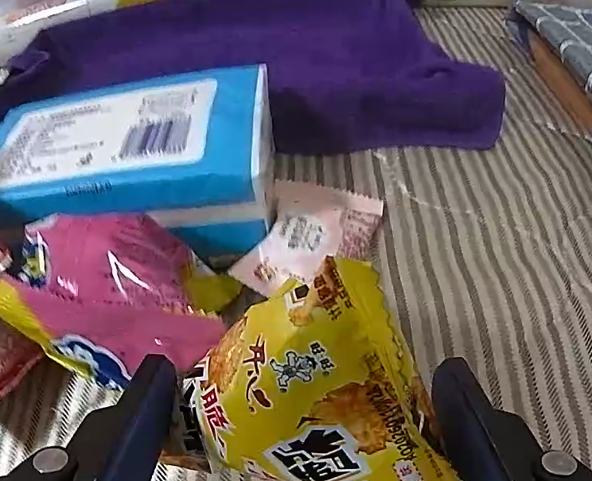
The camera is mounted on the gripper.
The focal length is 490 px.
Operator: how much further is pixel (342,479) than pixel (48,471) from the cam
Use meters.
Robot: 0.02 m
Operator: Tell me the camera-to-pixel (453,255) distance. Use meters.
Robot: 0.22 m
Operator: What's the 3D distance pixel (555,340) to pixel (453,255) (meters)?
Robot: 0.06 m
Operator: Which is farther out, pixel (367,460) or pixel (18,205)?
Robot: pixel (18,205)
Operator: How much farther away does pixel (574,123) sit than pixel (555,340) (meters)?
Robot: 0.10 m
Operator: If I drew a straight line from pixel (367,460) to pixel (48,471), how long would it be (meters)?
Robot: 0.06 m
